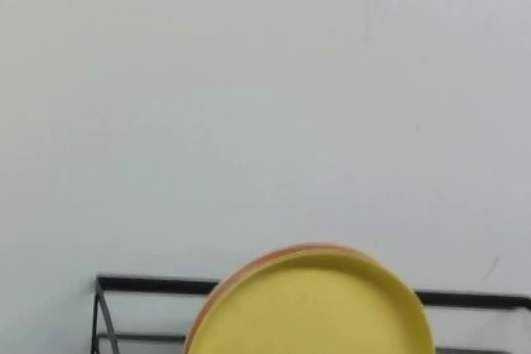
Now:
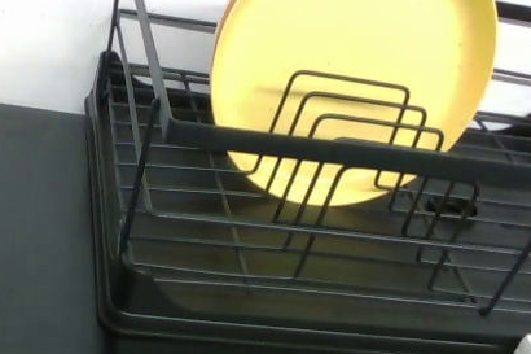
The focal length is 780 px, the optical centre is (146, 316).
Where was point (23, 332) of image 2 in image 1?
out of view
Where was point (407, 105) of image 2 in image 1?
out of view
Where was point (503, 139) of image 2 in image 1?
out of view
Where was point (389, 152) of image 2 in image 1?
out of view
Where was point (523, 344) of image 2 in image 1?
out of view
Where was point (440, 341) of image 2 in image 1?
out of view
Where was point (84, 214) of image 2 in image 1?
out of view
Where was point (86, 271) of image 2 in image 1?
out of view
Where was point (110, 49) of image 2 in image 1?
out of view
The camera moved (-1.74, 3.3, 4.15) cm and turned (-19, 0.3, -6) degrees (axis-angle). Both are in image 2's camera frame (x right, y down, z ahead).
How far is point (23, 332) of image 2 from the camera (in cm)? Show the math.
Match in image 1: out of view, so can't triangulate
Depth by eye ≈ 46.1 cm
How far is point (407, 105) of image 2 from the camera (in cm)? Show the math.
Match in image 1: out of view, so can't triangulate
Depth by eye ≈ 57.9 cm
